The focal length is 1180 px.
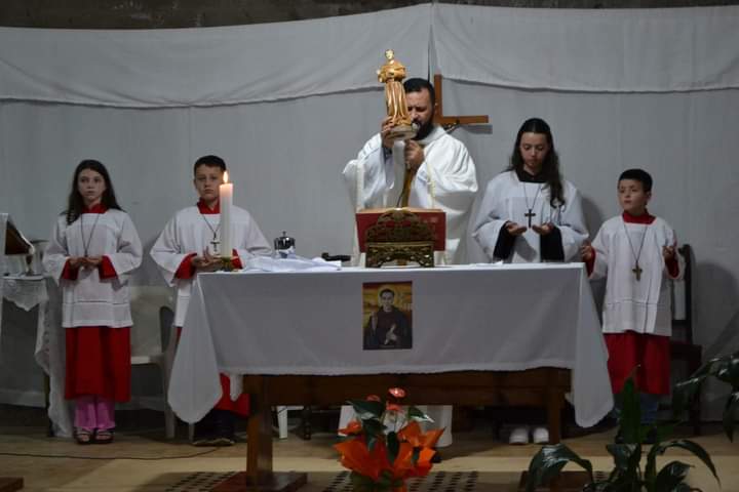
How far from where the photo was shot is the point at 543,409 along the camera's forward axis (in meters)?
7.86

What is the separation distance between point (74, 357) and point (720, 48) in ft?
16.3

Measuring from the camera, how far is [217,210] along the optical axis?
8.27 m

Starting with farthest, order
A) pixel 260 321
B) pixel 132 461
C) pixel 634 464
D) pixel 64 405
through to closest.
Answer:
pixel 64 405 > pixel 132 461 > pixel 260 321 > pixel 634 464

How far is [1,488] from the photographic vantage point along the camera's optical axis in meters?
5.90

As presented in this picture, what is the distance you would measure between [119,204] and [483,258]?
2.83 metres

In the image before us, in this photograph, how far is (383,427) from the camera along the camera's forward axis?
391 cm

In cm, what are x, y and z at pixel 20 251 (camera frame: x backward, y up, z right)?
(-662, -3, -196)

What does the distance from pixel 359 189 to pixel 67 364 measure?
2.76 m

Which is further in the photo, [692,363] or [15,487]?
[692,363]

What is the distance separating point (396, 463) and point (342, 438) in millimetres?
3778

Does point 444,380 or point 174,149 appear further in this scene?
point 174,149

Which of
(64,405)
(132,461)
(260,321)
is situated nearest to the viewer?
(260,321)

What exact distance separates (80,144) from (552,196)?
372 centimetres

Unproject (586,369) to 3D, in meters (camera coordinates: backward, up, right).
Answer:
(-5.20, -0.54, 0.96)

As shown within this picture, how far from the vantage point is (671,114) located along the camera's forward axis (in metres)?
8.42

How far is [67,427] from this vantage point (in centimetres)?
830

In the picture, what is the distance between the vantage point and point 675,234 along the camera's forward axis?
8.43m

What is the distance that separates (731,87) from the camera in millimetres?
8320

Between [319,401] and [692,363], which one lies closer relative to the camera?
[319,401]

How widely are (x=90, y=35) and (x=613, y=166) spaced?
13.2 feet

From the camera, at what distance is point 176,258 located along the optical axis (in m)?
8.08

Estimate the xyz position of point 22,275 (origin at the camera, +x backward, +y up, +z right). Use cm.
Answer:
(-846, -21, -249)
